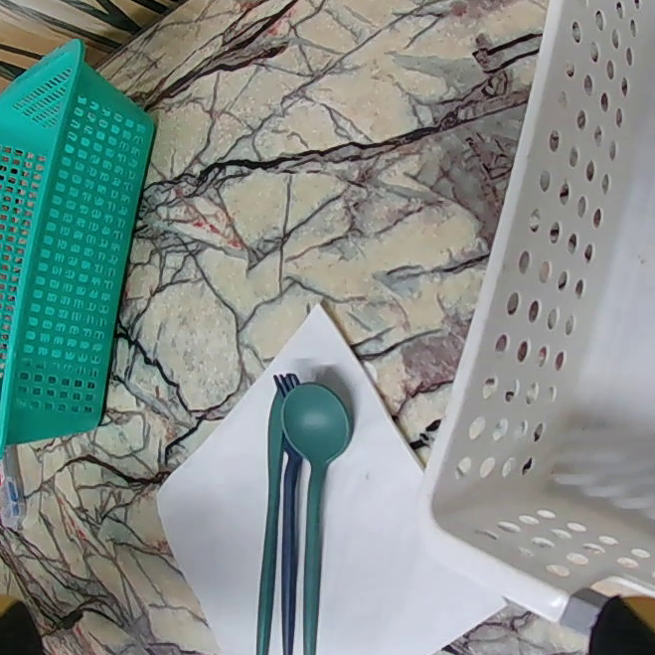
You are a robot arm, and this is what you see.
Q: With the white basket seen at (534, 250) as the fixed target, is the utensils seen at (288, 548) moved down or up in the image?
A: up
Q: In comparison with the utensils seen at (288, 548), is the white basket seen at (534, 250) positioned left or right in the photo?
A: right
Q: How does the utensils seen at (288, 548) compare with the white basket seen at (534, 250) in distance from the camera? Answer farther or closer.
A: farther
